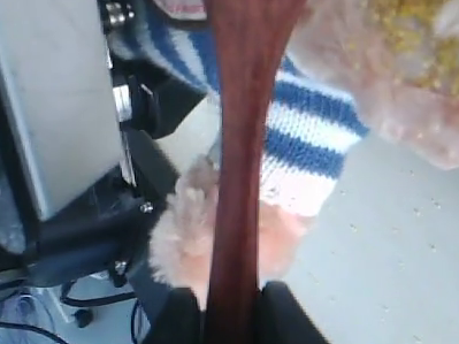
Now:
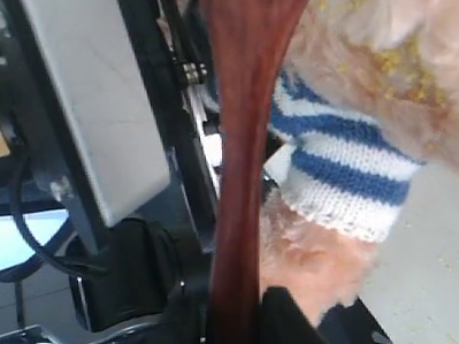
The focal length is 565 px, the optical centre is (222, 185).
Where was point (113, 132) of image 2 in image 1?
[66, 107]
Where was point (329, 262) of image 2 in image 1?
[269, 239]
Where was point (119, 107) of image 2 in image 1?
[74, 72]
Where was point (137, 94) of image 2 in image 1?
[95, 55]
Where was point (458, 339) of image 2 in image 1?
[314, 275]
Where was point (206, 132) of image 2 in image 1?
[109, 77]
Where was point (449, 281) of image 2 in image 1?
[311, 222]
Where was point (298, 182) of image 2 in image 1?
hidden
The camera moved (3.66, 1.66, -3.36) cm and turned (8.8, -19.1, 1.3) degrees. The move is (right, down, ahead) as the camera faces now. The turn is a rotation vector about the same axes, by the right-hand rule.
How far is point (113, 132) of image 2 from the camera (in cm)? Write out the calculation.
In image 1: (66, 107)
Lens distortion: small
With the camera's turn undone = (66, 107) rotated by (-8.8, 19.1, -1.3) degrees = (258, 198)
Disparity in x = 258 − 113 = 145 px
Pixels from centre = 258 − 222 = 36 px
Depth = (focal length × move right − pixels from centre × move ahead) ÷ disparity = (565 × 3.66 − 36 × (-3.36)) ÷ 145 = (2067.9 − (-120.96)) ÷ 145 = 2188.86 ÷ 145 = 15.1 cm
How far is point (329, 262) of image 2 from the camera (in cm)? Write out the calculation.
In image 1: (269, 239)
Lens distortion: small
With the camera's turn undone = (269, 239) rotated by (-8.8, 19.1, -1.3) degrees = (479, 335)
Disparity in x = 479 − 329 = 150 px
Pixels from centre = 479 − 222 = 257 px
Depth = (focal length × move right − pixels from centre × move ahead) ÷ disparity = (565 × 3.66 − 257 × (-3.36)) ÷ 150 = (2067.9 − (-863.52)) ÷ 150 = 2931.42 ÷ 150 = 19.5 cm
